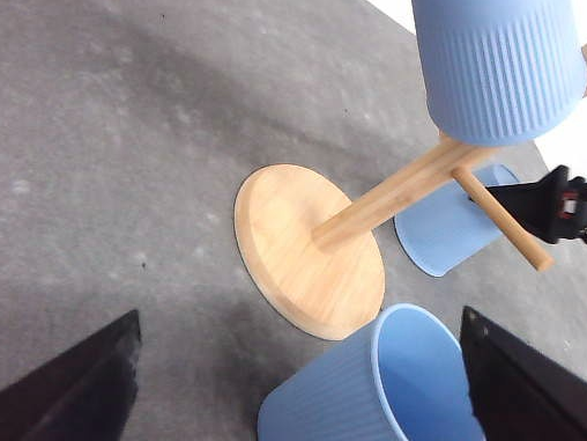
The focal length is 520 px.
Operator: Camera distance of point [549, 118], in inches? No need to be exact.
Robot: 10 inches
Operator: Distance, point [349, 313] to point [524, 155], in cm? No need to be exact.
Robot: 70 centimetres
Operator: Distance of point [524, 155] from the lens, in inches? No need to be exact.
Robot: 38 inches
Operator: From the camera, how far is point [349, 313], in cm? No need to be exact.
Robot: 40 centimetres
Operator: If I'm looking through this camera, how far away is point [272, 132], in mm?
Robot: 477 millimetres
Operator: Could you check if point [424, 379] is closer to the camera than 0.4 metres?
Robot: yep
